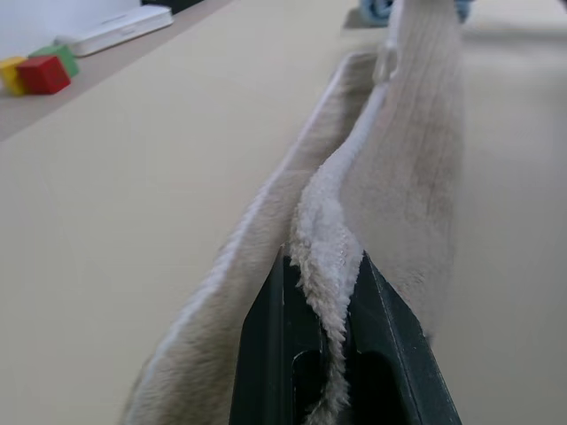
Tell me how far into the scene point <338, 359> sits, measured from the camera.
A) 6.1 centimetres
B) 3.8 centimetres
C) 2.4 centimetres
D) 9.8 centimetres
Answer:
A
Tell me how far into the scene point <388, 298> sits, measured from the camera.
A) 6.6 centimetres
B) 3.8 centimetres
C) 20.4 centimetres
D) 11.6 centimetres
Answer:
A
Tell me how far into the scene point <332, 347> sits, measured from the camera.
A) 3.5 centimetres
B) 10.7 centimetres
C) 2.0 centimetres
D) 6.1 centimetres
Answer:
D
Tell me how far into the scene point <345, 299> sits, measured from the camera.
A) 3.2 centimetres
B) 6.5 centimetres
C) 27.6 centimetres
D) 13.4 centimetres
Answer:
B
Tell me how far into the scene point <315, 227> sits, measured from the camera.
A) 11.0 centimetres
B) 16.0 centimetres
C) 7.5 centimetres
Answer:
C
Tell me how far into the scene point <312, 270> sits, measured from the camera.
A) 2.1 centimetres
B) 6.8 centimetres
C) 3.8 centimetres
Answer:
B
